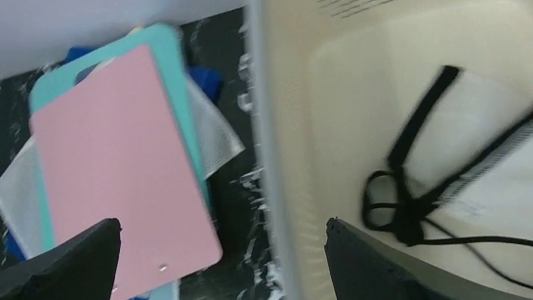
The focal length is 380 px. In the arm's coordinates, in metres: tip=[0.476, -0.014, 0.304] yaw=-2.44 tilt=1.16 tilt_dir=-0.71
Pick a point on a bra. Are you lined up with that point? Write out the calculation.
Bra: at (484, 158)
Spot straight below the gripper: (274, 245)
Error right in the image ≈ 0.167 m
Error up in the image ≈ 0.086 m
Image right, in the arm's axes = (cos(yaw), sin(yaw)) = (cos(-2.44), sin(-2.44)) = (-0.764, -0.645)
Image up, in the arm's axes = (-sin(yaw), cos(yaw)) = (0.645, -0.764)
Move = error right * image right + error up * image up = 0.167 * (-0.764, -0.645) + 0.086 * (0.645, -0.764) = (-0.072, -0.173) m
Target = tip + move = (0.476, -0.014) + (-0.072, -0.173) = (0.404, -0.187) m
Distance to move = sqrt((-0.072)^2 + (-0.173)^2) = 0.187 m
Lined up (within 0.02 m)? 0.187 >= 0.02, so no
